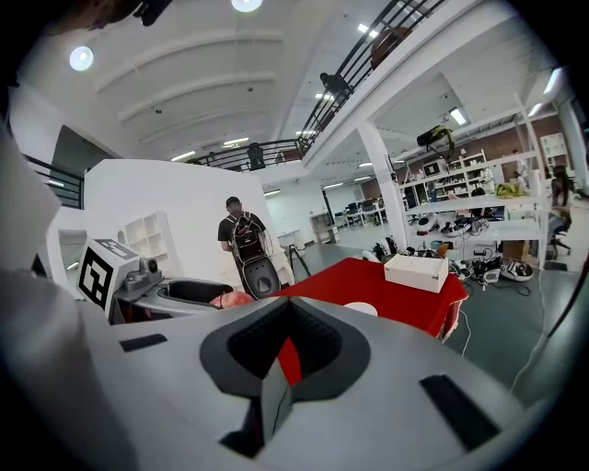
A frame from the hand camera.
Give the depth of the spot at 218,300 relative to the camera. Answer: 16.1 cm.
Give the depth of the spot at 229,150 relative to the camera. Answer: 351.4 cm.
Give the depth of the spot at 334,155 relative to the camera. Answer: 329.7 cm.
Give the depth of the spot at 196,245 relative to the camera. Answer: 188.5 cm.
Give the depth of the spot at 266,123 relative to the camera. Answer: 553.0 cm.
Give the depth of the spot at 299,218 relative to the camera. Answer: 506.9 cm.
